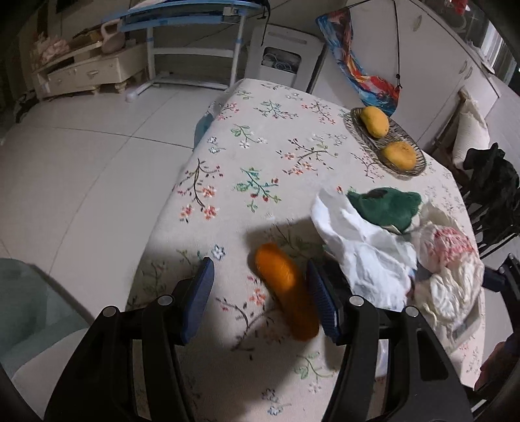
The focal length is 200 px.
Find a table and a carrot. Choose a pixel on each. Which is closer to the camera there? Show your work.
Table: at (227, 182), depth ≈ 15.8 cm
Carrot: at (286, 292), depth ≈ 10.9 cm
Compare the depths: 10.9 < 15.8
Closer: carrot
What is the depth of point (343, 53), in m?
0.663
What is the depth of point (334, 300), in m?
0.075
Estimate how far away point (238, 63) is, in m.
0.884
